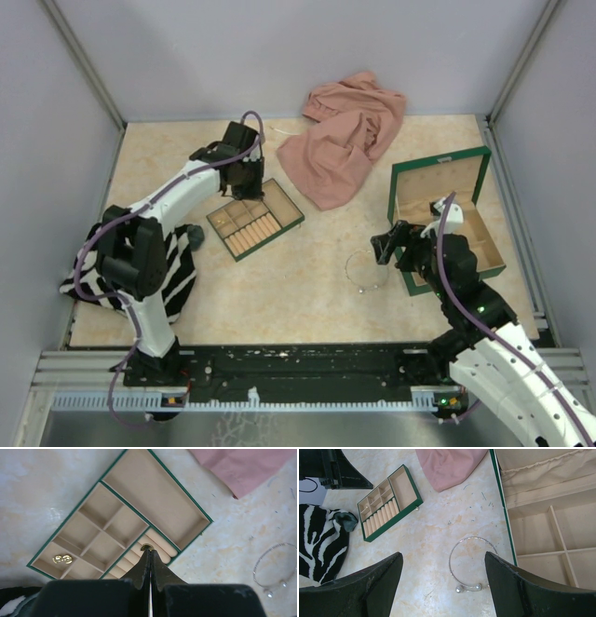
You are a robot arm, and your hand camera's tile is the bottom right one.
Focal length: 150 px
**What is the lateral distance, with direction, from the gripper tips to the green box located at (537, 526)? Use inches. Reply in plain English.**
Measured left/right from the fingertips, the green box located at (537, 526) sits 6.7 inches right.

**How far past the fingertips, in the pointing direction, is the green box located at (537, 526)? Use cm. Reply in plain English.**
In the pointing direction, the distance still to close between the jaws and the green box located at (537, 526) is 11.0 centimeters.

